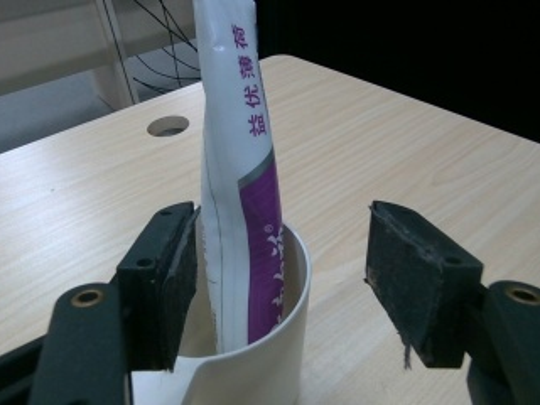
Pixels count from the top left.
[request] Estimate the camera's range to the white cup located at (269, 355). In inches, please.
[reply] about 5.0 in
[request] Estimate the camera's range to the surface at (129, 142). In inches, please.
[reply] about 15.9 in
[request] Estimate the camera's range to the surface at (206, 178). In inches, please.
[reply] about 5.8 in
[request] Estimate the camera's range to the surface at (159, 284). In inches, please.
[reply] about 2.8 in
